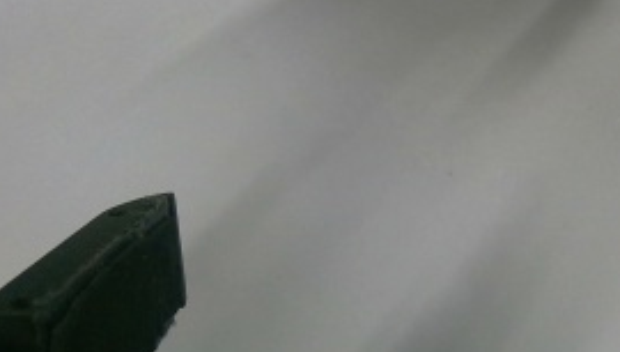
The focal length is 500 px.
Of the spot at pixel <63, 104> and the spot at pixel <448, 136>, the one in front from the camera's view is the spot at pixel <448, 136>.
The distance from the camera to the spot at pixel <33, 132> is 8.6 inches.
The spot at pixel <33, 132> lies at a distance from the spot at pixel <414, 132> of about 6.1 inches.
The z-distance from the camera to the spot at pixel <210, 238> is 7.2 inches.
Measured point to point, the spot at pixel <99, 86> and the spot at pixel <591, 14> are 8.6 inches apart.
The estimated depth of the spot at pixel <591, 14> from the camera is 8.3 inches.
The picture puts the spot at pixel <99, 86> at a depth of 8.9 inches.
